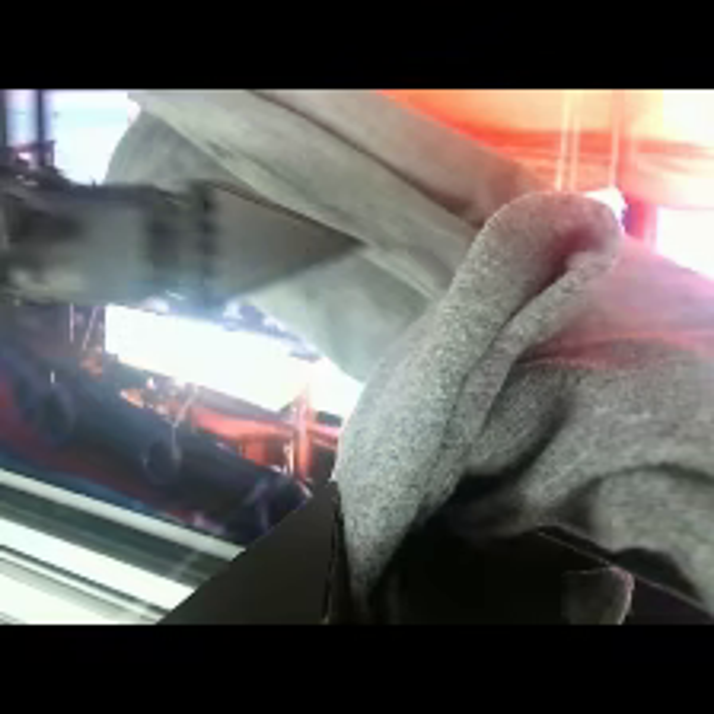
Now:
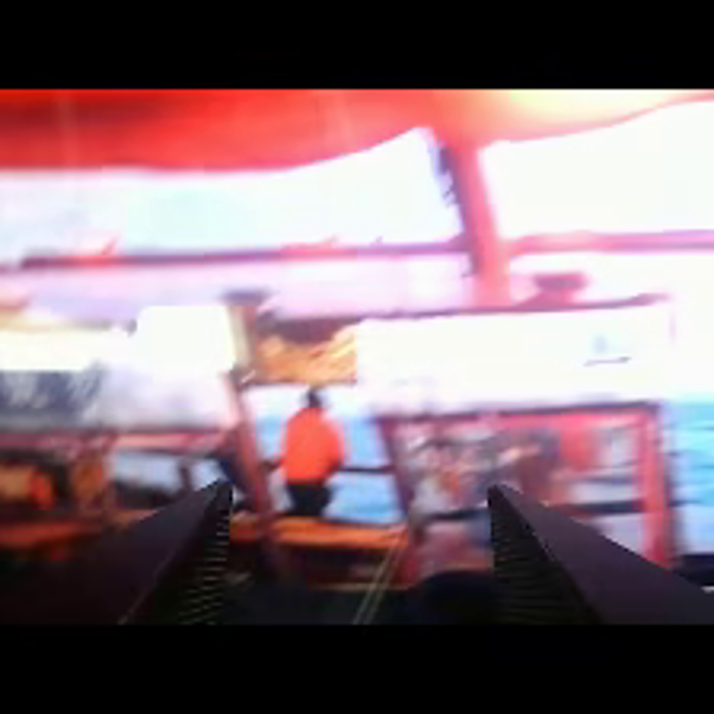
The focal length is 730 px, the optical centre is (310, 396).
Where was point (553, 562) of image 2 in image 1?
on the gripper
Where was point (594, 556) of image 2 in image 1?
on the gripper
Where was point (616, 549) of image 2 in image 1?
on the gripper
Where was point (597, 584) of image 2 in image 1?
on the gripper
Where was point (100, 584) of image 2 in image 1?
on the gripper
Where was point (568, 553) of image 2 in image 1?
on the gripper
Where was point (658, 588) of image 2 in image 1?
on the gripper
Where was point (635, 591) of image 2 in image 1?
on the gripper
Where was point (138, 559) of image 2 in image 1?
on the gripper
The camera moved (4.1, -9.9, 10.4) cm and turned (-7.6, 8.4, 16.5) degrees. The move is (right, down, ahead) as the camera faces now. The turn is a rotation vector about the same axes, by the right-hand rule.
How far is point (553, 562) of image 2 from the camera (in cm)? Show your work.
Same point in image 1: it moves with the camera, so can't triangulate
Depth by eye ≈ 13.2 cm
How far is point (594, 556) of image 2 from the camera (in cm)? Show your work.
Same point in image 1: it moves with the camera, so can't triangulate
Depth by eye ≈ 12.4 cm
